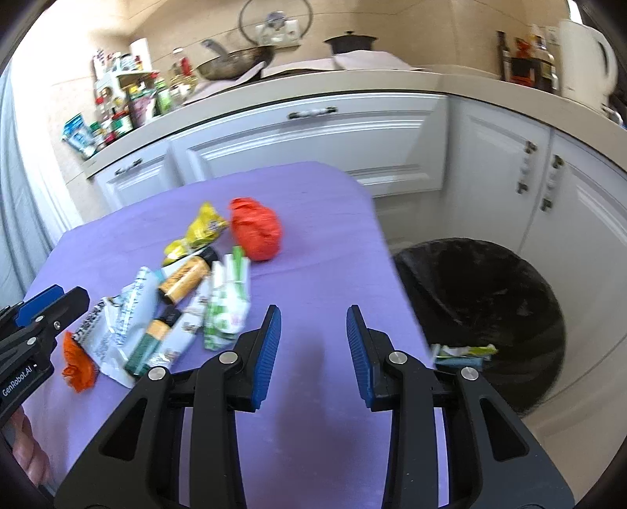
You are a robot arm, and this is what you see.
Compared with point (206, 351), point (427, 316) is farther from the lens by 0.161 metres.
Point (283, 416) sits 0.113 metres from the camera.
The depth of point (167, 154) is 0.568 metres.
